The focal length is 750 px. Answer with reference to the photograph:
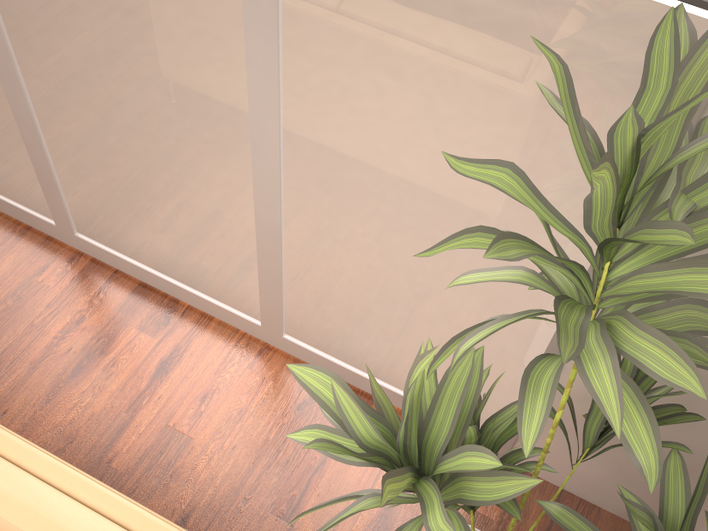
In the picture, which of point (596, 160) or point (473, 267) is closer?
point (596, 160)

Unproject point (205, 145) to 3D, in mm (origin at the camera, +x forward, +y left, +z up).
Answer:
(2384, 458, 366)

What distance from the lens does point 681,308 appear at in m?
1.36

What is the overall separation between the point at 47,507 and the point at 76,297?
5.01 ft

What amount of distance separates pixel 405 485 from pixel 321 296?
1325mm

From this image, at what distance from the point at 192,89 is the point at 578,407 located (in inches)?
60.1

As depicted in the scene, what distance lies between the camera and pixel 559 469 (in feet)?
8.84

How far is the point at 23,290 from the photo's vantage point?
125 inches

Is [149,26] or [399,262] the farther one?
[399,262]

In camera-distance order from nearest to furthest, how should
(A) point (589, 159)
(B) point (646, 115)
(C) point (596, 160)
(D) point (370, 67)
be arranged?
1. (B) point (646, 115)
2. (A) point (589, 159)
3. (C) point (596, 160)
4. (D) point (370, 67)

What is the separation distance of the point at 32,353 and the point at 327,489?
1305mm

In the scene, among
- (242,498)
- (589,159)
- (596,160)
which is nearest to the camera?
(589,159)

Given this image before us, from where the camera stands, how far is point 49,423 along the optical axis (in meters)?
2.79

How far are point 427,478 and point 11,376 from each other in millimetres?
2119

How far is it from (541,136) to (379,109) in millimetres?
417

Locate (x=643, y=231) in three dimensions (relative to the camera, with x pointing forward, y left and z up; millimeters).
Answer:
(1097, -414, 48)

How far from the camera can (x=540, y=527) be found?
2669 millimetres

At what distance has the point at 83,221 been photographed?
3110 millimetres

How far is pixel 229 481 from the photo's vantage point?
2.70m

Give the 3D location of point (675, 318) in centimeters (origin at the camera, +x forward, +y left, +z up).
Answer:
(136, -58, -10)

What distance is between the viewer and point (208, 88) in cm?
220

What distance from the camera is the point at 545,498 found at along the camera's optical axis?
2742mm

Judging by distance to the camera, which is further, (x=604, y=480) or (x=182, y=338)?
(x=182, y=338)
